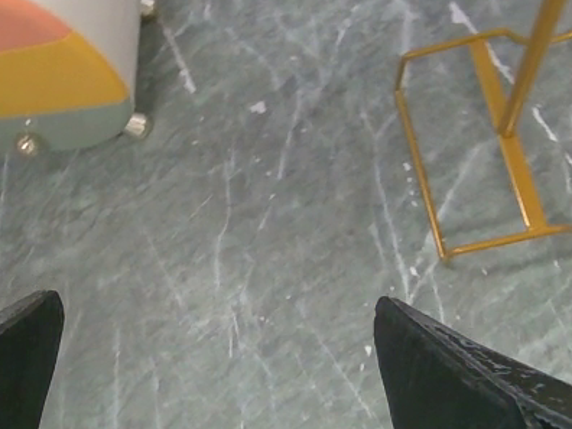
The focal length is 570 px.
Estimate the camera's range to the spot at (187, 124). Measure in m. Estimated at 0.504 m.
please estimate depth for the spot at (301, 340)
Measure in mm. It's about 434 mm away.
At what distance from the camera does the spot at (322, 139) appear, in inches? Around 18.7 in.
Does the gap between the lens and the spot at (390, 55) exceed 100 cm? no
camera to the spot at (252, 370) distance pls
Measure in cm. The spot at (252, 370) sits about 43.4 cm away.
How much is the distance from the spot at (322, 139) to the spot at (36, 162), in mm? I get 275 mm.
